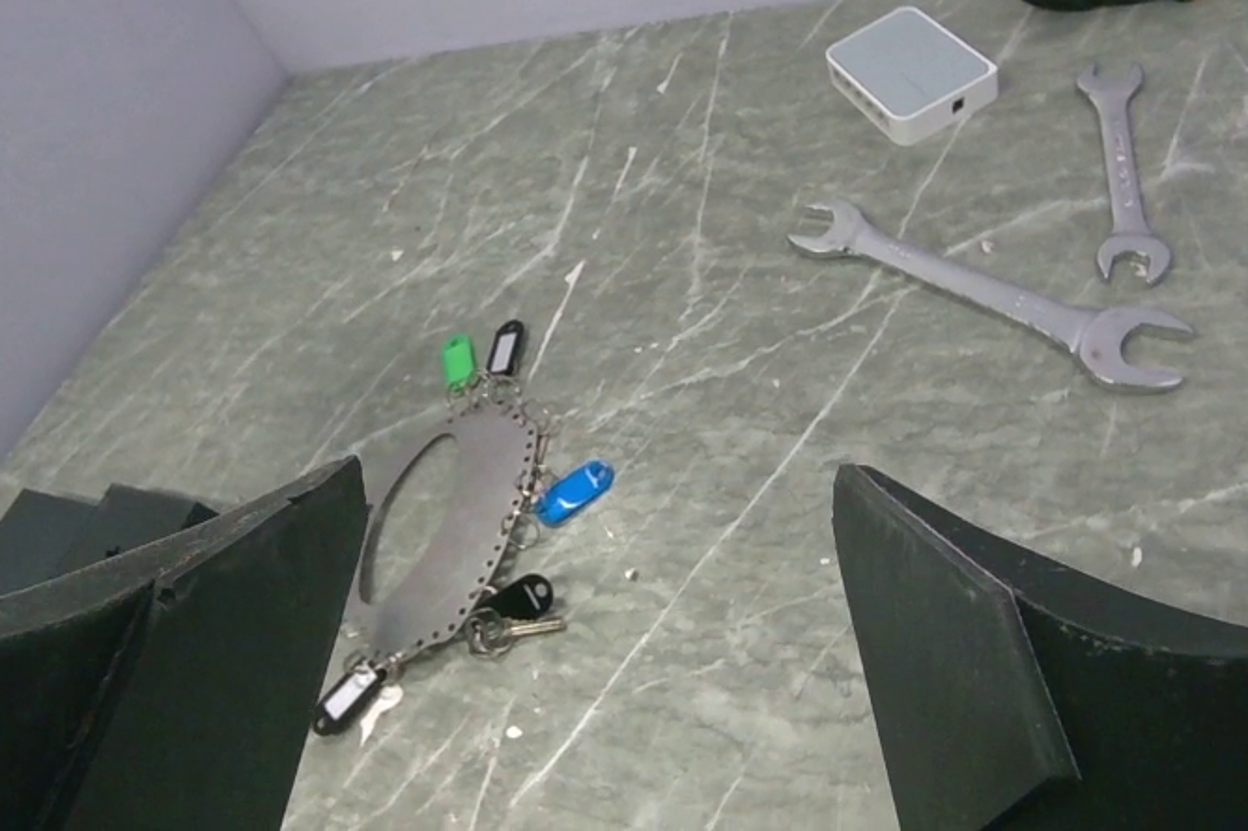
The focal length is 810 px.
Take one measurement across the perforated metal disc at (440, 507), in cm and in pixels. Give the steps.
Actual size ≈ 15.6 cm
Edge pixels: (393, 651), (474, 407)
Size in the image = √((474 - 393)² + (651 - 407)²) = 257 px
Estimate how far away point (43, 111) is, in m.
0.732
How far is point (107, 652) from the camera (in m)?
0.076
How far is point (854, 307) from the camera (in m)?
0.459
